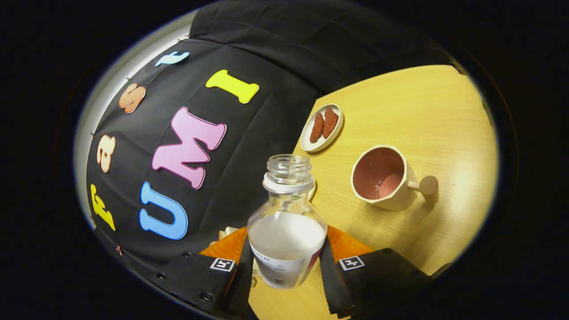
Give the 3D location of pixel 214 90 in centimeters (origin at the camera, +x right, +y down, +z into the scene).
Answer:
(-37.9, -45.0, 58.3)

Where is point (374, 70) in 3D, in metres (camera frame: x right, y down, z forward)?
(0.540, -0.681, 0.586)

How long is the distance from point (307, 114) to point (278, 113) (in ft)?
0.59

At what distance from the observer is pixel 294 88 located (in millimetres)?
774

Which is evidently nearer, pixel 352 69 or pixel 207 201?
pixel 207 201

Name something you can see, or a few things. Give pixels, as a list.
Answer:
- table (444, 115)

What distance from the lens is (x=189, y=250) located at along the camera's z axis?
49.1 cm

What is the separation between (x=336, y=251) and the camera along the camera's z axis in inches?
3.24

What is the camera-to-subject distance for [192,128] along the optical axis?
54.3cm

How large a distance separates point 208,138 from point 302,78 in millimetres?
731

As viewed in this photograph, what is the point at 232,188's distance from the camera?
0.61 metres

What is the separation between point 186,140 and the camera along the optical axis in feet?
1.75

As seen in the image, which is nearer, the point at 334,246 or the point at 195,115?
the point at 334,246

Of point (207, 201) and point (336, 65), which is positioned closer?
point (207, 201)

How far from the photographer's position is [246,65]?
651mm

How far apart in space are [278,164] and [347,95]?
1.710ft

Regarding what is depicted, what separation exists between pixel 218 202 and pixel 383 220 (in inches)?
24.65

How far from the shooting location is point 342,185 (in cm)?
30.8
